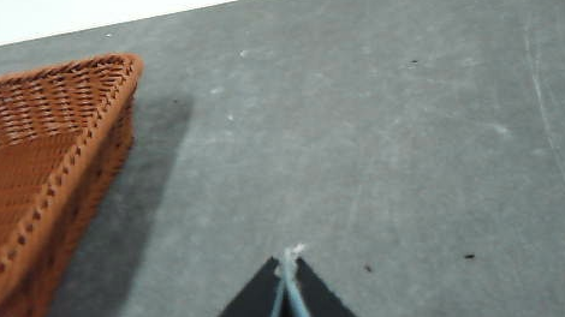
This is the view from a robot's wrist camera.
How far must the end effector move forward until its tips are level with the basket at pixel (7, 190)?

~268 mm

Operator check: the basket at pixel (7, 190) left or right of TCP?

left

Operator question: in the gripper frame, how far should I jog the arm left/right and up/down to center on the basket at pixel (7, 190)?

left: 218 mm, down: 98 mm

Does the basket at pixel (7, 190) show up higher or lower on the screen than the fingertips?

higher

